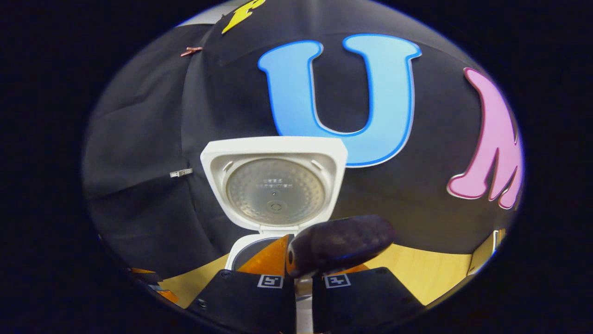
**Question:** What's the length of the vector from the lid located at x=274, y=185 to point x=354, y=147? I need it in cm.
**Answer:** 16.5 cm

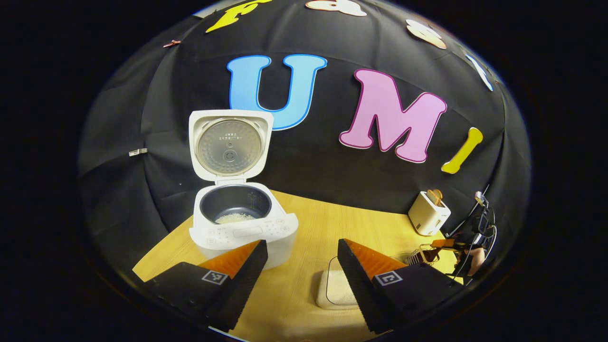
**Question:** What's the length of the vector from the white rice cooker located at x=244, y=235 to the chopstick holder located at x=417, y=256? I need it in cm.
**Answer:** 50.6 cm

